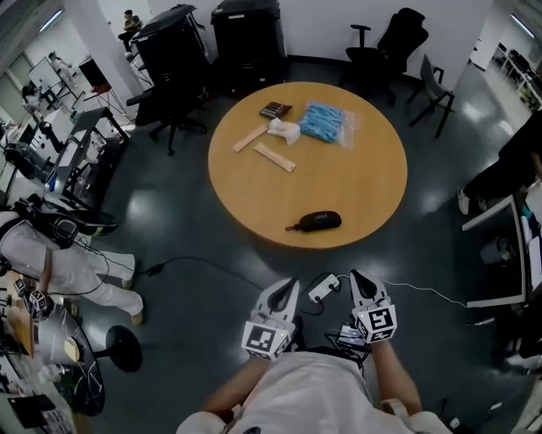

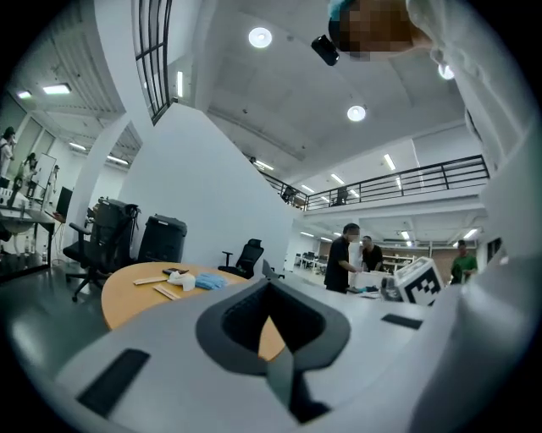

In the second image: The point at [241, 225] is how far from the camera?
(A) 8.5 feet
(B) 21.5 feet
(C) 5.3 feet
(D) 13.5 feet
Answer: (A)
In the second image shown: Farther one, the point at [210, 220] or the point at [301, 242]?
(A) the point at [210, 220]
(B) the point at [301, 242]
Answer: (B)
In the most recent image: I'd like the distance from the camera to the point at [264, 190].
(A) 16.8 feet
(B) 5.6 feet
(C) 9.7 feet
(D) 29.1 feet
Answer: (C)
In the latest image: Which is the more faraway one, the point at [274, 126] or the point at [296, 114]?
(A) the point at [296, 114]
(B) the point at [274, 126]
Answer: (B)
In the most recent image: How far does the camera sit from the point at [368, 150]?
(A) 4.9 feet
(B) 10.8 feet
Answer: (B)
